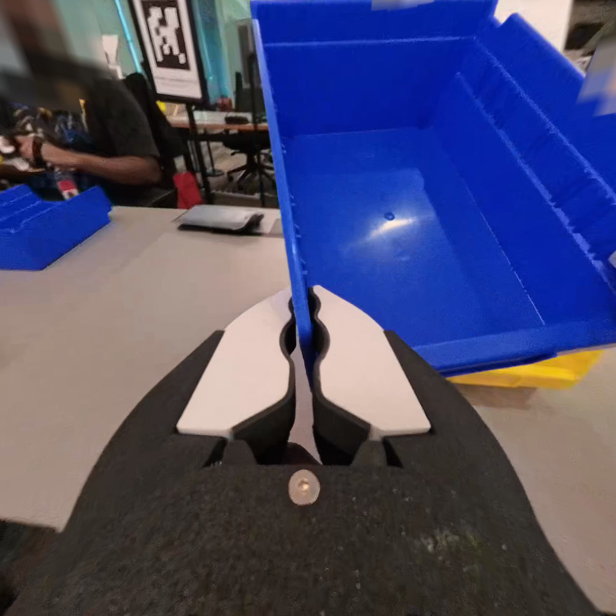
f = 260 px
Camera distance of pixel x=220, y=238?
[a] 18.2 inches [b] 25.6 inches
b
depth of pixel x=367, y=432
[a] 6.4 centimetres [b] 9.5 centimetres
a
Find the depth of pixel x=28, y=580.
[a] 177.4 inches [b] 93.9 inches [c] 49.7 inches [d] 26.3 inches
d
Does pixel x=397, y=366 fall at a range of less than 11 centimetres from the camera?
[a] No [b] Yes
b
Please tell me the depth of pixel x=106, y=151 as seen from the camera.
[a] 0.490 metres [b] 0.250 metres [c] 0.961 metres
c
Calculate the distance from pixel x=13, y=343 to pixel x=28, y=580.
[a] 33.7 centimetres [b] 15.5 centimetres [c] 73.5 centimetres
c
